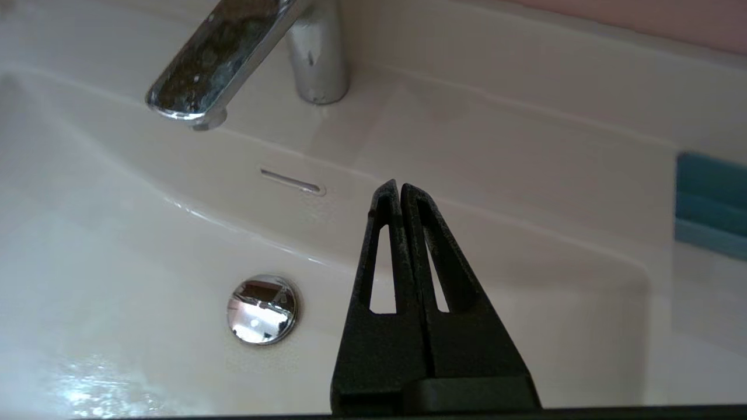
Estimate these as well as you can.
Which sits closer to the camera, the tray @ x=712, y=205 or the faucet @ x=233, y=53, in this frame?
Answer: That would be the faucet.
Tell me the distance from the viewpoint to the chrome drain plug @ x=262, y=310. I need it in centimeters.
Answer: Its depth is about 35.7 cm.
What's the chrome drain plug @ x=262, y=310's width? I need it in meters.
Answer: Something like 0.068 m.
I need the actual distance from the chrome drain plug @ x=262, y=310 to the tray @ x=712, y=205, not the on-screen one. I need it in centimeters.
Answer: I get 41.2 cm.
